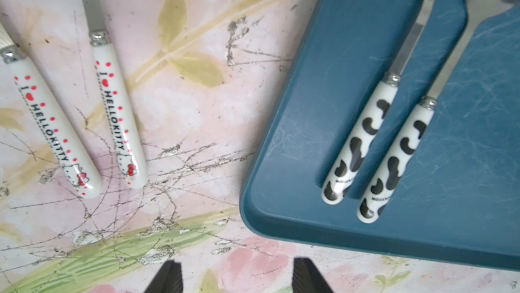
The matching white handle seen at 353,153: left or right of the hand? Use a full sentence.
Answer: The matching white handle seen at 353,153 lies to the gripper's right.
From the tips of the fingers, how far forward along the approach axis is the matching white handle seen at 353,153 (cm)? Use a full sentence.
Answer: The gripper's remaining advance to be level with the matching white handle seen at 353,153 is 8 cm.
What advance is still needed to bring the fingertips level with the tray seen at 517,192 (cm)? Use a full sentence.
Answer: The along-axis distance from the fingertips to the tray seen at 517,192 works out to 11 cm.
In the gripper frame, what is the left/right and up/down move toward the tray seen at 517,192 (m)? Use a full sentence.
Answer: To center the tray seen at 517,192 on the tool axis, the gripper moves 0.22 m right and 0.06 m down.
